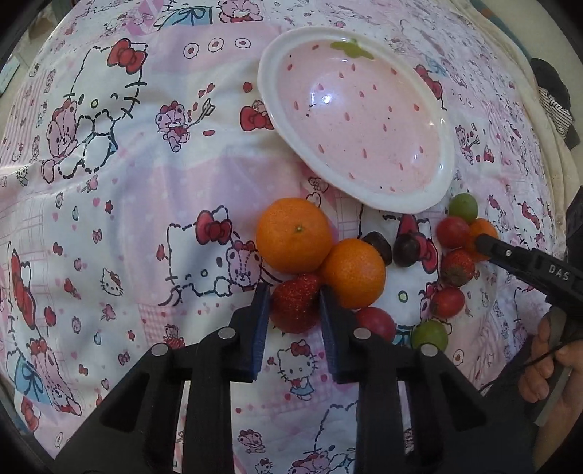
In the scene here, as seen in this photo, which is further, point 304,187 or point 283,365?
point 304,187

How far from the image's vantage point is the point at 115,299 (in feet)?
0.339

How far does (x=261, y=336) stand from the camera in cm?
8.4

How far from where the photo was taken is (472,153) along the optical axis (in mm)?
213

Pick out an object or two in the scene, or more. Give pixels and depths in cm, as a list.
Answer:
- strawberry (294, 306): 10.9 cm
- pink strawberry-print plate (430, 197): 16.1 cm
- Hello Kitty cloth (146, 219): 10.9 cm

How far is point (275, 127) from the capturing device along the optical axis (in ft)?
0.414

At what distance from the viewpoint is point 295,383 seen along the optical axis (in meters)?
0.113

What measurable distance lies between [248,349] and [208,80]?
18.2 centimetres

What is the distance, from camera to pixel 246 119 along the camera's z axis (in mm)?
142

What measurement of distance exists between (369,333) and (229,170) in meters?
0.114

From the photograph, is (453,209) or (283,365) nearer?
(283,365)

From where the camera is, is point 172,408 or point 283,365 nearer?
point 172,408

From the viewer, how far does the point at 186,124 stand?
13.6 centimetres

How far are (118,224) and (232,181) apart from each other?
0.247ft

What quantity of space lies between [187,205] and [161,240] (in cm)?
2.5

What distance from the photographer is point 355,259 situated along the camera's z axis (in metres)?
0.123

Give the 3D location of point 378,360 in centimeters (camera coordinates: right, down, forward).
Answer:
(2.8, 4.1, 6.1)

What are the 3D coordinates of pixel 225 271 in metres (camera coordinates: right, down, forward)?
(-0.039, 0.022, 0.127)
